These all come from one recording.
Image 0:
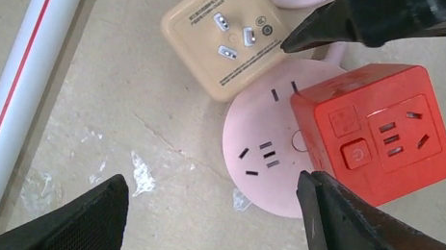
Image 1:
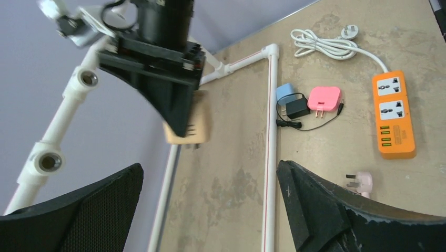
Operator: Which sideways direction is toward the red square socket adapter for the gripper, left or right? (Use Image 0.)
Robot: right
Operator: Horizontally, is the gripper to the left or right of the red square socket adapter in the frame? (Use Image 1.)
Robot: left
